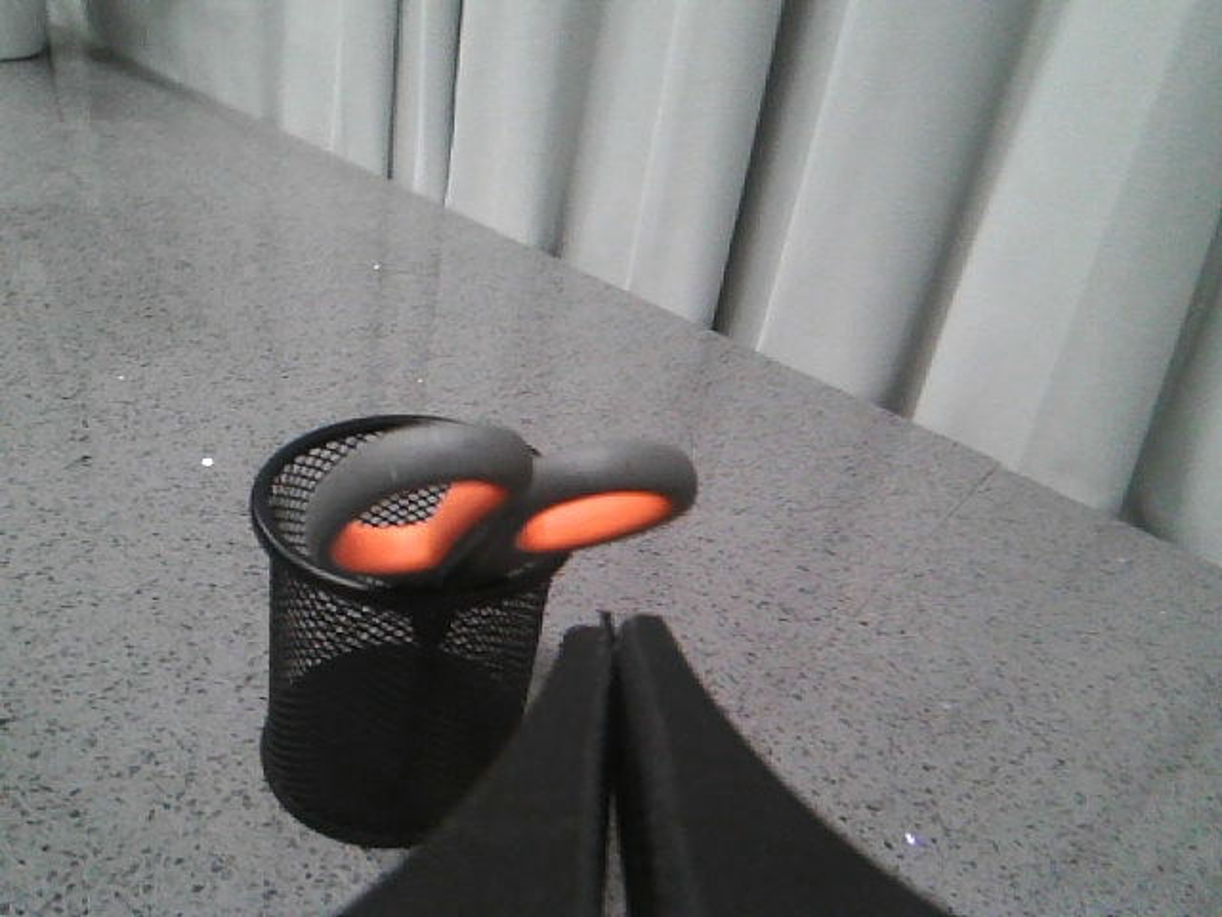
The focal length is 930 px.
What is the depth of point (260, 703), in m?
0.309
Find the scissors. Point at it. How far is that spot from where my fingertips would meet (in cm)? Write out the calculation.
Where the fingertips would meet: pixel (623, 692), depth ≈ 11.7 cm
Scissors: pixel (587, 497), depth ≈ 18.4 cm
Forward = object depth - fingertip depth = 18.4 - 11.7 = 6.7 cm
Right of the fingertips ≈ -0.7 cm
Down from the fingertips ≈ -2.0 cm
Total distance = sqrt(forward^2 + right^2 + down^2) = sqrt(6.7^2 + (-0.7)^2 + (-2.0)^2) = 7.0 cm
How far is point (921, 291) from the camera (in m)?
0.598
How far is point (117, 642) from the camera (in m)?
0.319
